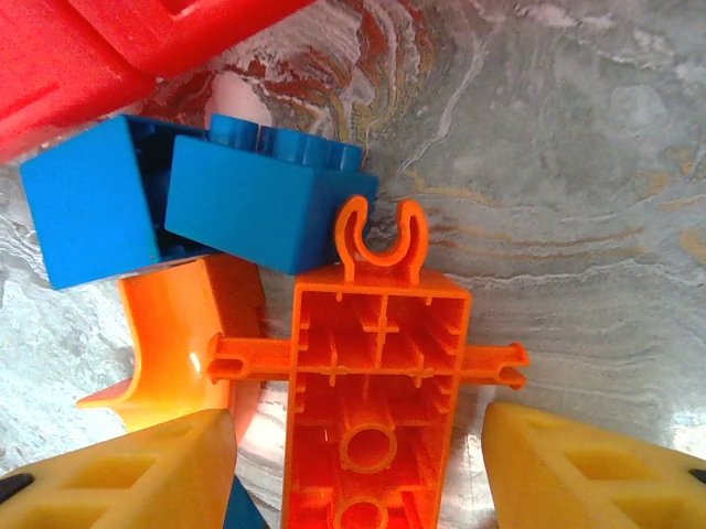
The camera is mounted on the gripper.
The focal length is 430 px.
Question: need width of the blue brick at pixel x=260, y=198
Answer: about 33 millimetres

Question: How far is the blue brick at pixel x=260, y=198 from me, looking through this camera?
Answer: about 76 millimetres

